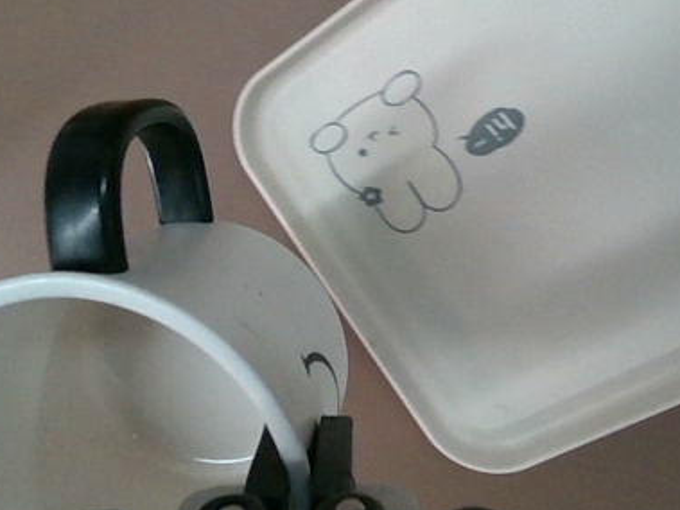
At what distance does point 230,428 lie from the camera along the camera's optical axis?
0.21 meters

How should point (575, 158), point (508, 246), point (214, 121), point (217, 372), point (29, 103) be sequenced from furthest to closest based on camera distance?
1. point (29, 103)
2. point (214, 121)
3. point (508, 246)
4. point (575, 158)
5. point (217, 372)

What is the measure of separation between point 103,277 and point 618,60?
0.749 feet

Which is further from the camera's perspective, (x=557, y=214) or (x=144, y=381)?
(x=557, y=214)

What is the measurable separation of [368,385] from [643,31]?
0.676 ft

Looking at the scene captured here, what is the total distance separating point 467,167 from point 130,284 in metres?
0.20

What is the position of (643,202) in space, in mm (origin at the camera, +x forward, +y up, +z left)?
(288, 22, -127)

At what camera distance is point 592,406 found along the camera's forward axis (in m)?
0.32

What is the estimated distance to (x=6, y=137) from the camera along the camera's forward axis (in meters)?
0.37

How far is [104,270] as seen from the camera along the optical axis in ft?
0.42

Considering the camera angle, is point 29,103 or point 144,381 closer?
point 144,381

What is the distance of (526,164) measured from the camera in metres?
0.30

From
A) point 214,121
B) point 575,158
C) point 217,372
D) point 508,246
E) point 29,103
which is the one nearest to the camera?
point 217,372

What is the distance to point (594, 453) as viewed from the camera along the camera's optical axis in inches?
13.10

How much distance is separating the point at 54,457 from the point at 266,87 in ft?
0.62

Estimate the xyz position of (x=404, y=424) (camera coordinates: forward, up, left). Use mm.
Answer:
(356, -84, -33)

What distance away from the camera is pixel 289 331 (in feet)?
0.51

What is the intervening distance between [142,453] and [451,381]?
17.2 cm

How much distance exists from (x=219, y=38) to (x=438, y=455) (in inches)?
9.07

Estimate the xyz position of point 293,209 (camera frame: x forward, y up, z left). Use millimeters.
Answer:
(332, 22, 22)

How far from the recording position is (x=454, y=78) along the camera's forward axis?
11.55 inches

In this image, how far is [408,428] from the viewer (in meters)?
0.36

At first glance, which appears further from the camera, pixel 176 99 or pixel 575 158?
pixel 176 99
